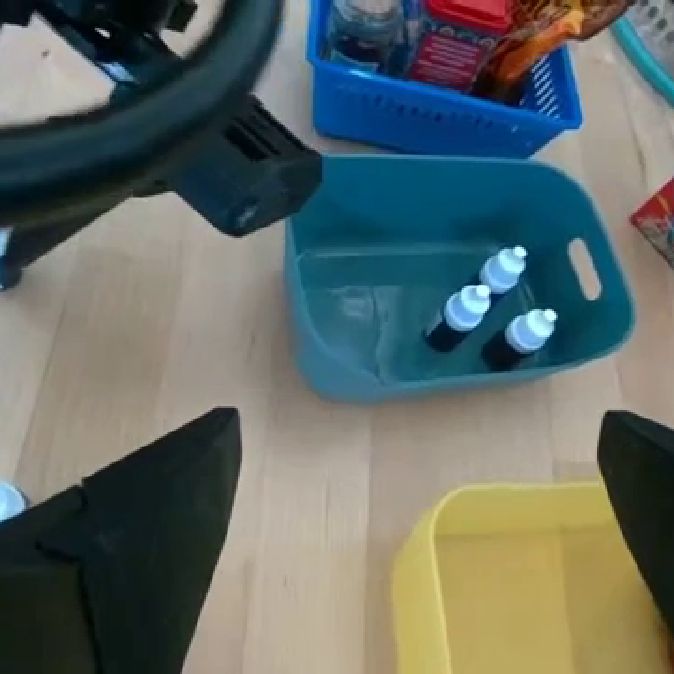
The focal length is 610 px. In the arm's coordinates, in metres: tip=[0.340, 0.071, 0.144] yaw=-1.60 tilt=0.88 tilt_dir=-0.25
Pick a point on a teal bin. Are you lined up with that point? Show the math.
Teal bin: at (334, 223)
Spot straight below the gripper: (294, 559)
Gap right in the image ~ 0.007 m
Gap up in the image ~ 0.151 m
Image right, in the arm's axes = (cos(yaw), sin(yaw)) = (cos(-1.60), sin(-1.60)) = (-0.029, -1.000)
Image up, in the arm's axes = (-sin(yaw), cos(yaw)) = (1.000, -0.029)
Move = gap right * image right + gap up * image up = 0.007 * (-0.029, -1.000) + 0.151 * (1.000, -0.029) = (0.151, -0.011) m
Target = tip + move = (0.340, 0.071) + (0.151, -0.011) = (0.491, 0.060) m
Distance to move = sqrt(0.151**2 + (-0.011)**2) = 0.151 m
Lined up (within 0.02 m)? 0.151 >= 0.02, so no
